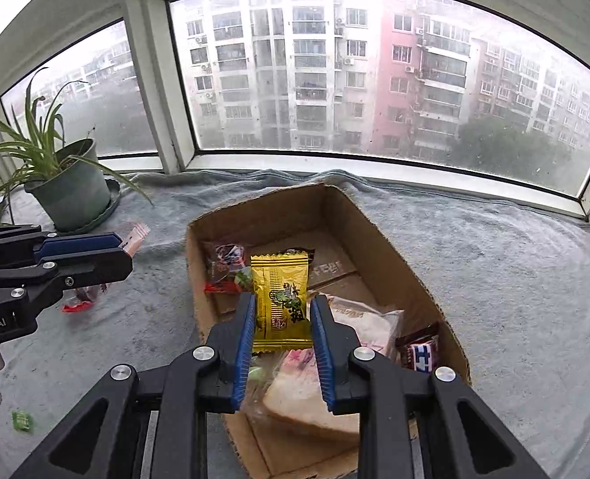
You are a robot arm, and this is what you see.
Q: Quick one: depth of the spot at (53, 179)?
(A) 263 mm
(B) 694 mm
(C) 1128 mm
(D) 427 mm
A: (A)
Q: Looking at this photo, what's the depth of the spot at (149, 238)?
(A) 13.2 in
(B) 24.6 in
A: (A)
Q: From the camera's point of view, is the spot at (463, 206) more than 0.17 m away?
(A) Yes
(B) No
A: (A)
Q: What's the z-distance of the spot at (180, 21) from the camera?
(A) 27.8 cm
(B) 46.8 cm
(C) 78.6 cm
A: (A)
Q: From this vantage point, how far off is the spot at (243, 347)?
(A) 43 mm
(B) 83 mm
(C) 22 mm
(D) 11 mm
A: (B)
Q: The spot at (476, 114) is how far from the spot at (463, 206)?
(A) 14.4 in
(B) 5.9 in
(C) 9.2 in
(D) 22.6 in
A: (B)
